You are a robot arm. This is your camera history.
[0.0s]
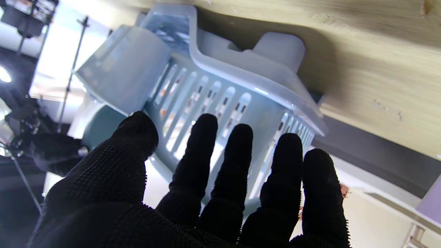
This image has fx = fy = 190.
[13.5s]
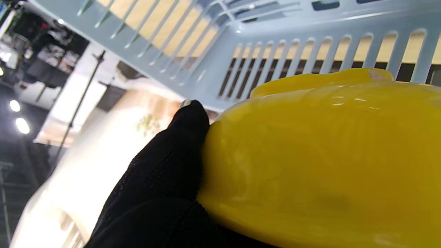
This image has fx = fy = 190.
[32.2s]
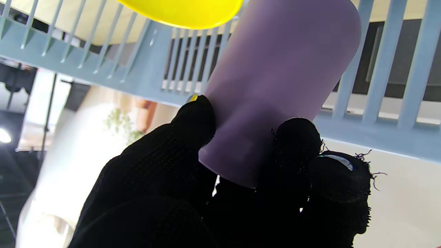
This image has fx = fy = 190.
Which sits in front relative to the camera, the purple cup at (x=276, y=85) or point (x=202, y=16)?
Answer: The purple cup at (x=276, y=85), I think.
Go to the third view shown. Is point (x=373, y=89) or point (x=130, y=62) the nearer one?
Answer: Point (x=373, y=89) is closest.
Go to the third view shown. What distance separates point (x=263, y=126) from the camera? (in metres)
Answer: About 0.10 meters.
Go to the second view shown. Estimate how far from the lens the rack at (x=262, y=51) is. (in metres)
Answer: I'd say 0.30 meters.
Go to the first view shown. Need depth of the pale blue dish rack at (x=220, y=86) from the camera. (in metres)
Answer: I'd say 0.21 meters.
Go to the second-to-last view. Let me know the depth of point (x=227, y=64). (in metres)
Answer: Somewhere near 0.33 meters.
